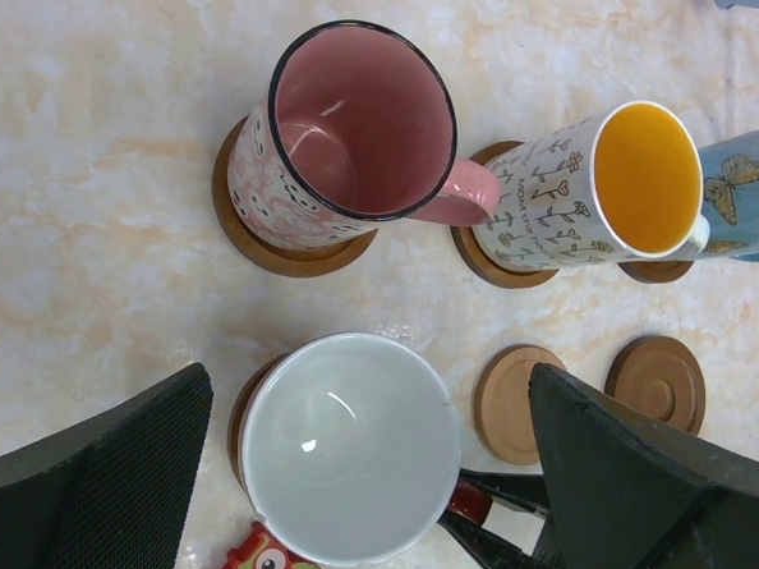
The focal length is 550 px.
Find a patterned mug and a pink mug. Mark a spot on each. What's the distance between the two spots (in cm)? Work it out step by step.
Patterned mug: pixel (576, 178), depth ≈ 29.2 cm
Pink mug: pixel (343, 165), depth ≈ 34.7 cm
Gap across the image ≈ 12.8 cm
Depth gap = 34.7 - 29.2 = 5.5 cm
Total distance = sqrt(gap across the image^2 + depth gap^2) = sqrt(12.8^2 + 5.5^2) = 13.9 cm
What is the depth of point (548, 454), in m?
0.13
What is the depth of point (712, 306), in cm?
50.8
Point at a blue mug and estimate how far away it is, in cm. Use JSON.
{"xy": [749, 175], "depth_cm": 35.6}
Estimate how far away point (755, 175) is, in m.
0.35
